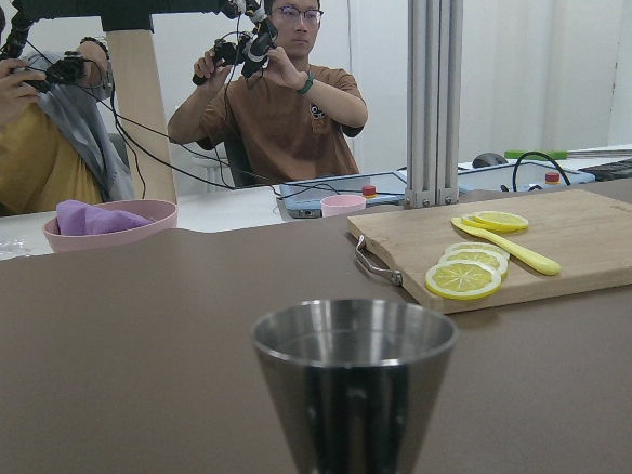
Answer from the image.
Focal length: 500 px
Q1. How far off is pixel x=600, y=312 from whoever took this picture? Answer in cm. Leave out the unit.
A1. 39.2

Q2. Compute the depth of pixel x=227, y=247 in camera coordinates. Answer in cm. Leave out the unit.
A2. 58.7

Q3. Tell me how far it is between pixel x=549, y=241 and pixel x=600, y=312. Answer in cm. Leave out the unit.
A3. 11.6

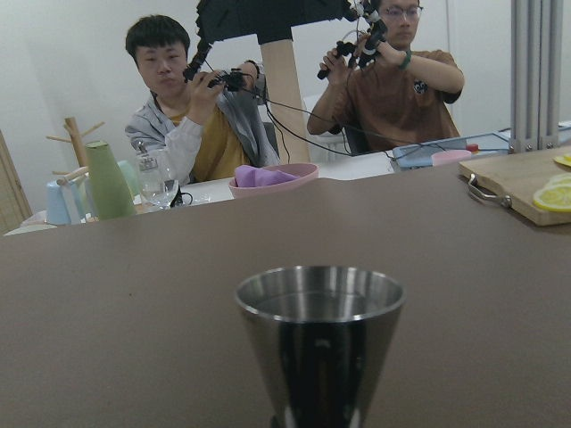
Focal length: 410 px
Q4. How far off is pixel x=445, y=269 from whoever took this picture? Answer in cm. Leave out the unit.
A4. 36.5

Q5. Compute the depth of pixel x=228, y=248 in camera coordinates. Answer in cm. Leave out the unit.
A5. 50.5

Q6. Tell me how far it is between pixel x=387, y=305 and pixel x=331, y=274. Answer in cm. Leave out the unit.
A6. 3.2

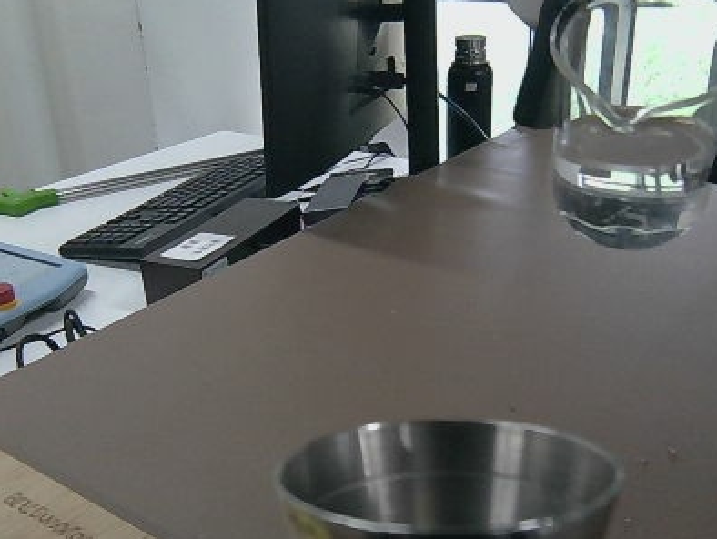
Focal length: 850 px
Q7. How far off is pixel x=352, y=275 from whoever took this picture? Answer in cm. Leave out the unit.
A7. 78.4

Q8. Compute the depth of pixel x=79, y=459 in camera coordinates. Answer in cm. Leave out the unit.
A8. 53.2

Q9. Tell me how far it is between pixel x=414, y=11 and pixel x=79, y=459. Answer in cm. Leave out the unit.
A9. 70.1

